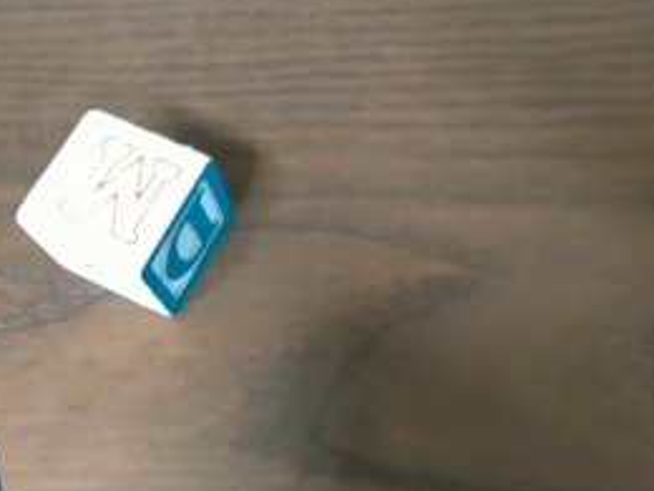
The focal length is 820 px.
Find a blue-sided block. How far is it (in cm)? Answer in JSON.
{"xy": [127, 212], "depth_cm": 16.4}
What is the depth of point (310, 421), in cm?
17.3
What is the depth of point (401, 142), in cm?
20.2
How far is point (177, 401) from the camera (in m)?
0.175
